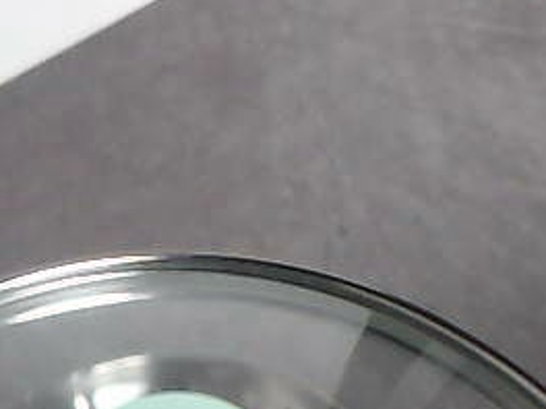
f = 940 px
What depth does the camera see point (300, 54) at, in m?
Depth: 0.732 meters.
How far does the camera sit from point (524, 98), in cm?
It's 69.7 centimeters away.
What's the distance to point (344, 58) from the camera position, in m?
The depth is 0.729 meters.
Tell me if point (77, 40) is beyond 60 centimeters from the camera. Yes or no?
yes
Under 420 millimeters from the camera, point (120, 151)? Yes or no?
no
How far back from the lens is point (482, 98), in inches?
About 27.4 inches from the camera.
